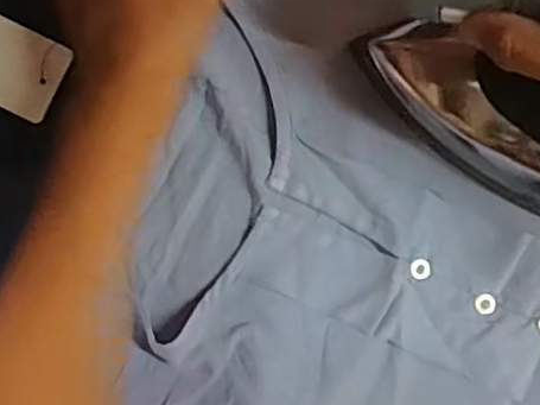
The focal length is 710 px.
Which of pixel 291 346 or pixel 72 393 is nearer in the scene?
pixel 72 393

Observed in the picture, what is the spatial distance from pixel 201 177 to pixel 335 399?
0.136 meters

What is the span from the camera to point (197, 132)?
0.385 m

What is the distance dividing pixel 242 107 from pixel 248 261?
0.273ft

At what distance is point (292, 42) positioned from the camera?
1.291ft

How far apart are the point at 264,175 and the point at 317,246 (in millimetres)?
47

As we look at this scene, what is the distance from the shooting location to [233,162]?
1.262ft

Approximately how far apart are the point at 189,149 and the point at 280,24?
86 mm

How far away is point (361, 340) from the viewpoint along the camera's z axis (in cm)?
36.8

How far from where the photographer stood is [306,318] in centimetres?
37.3

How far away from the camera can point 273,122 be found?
0.386 meters

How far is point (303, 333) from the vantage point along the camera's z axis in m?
0.372

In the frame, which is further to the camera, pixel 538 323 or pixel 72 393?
pixel 538 323

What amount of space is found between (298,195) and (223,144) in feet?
0.161

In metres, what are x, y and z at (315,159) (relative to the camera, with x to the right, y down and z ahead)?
(0.023, -0.023, 0.382)

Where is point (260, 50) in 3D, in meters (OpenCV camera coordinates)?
(-0.006, -0.083, 0.389)

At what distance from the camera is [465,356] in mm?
370

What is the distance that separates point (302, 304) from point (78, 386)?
0.447 feet

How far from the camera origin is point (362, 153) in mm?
385

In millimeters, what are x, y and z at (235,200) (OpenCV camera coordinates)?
(-19, -1, 384)

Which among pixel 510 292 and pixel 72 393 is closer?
pixel 72 393
